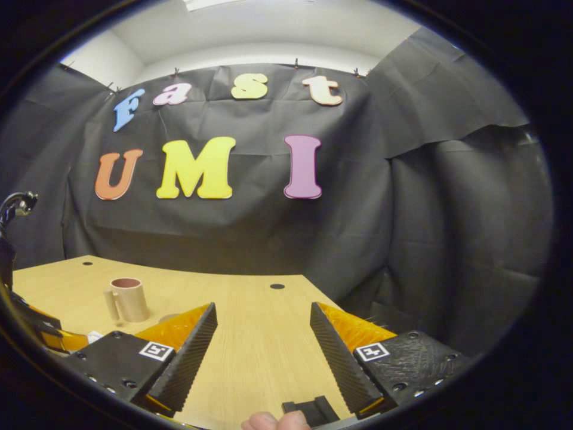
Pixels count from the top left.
Q1. What depth does the camera see the spot at (391,288) at? No need to be exact. Tell me briefly.
A1. Approximately 652 mm.

Q2. What depth does the camera see the spot at (122,266) at? No need to be exact. Tell me briefly.
A2. Approximately 555 mm.

Q3. What depth does the camera see the spot at (262,266) at? No need to be exact. Tell me briefly.
A3. Approximately 696 mm.

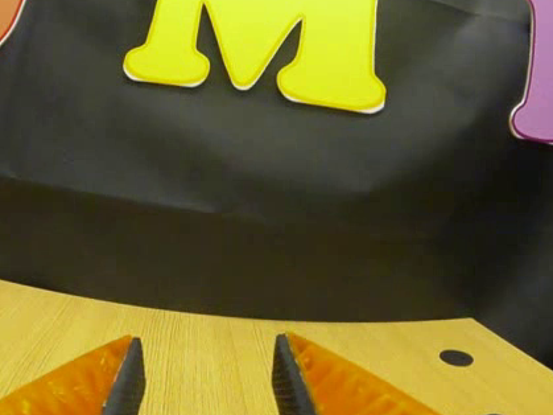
Q4. What depth does the camera see the spot at (408,75) at? No need to be exact. Tell me briefly.
A4. Approximately 539 mm.

Q5. What depth does the camera see the spot at (486,237) at? No need to be exact. Tell me briefly.
A5. Approximately 612 mm.

Q6. What depth does the camera see the spot at (350,97) at? No need to be exact. Tell me briefly.
A6. Approximately 529 mm.

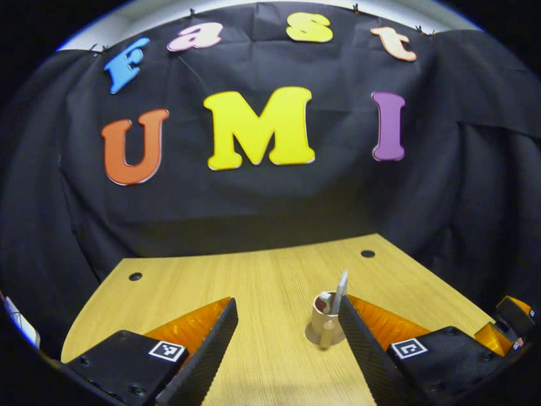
Q7. What depth does the camera see the spot at (218,353) at? No need to be exact. Tell me briefly.
A7. Approximately 86 mm.

Q8. What depth does the camera see the spot at (205,84) at? No need to be exact. Tell me briefly.
A8. Approximately 333 mm.

Q9. What depth does the camera see the spot at (173,121) at? No need to be exact. Tell me briefly.
A9. Approximately 360 mm.

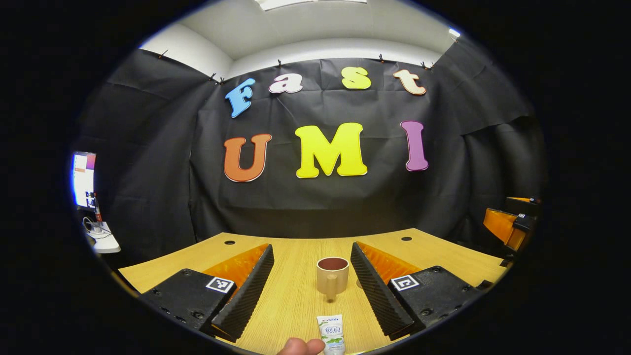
Q10. What depth does the camera see the spot at (443,141) at? No need to be exact. Tell me briefly.
A10. Approximately 615 mm.

Q11. What depth does the camera see the spot at (342,227) at? No need to be exact. Tell me briefly.
A11. Approximately 725 mm.

Q12. What depth does the camera see the spot at (237,185) at? No need to be exact. Tell me briefly.
A12. Approximately 744 mm.

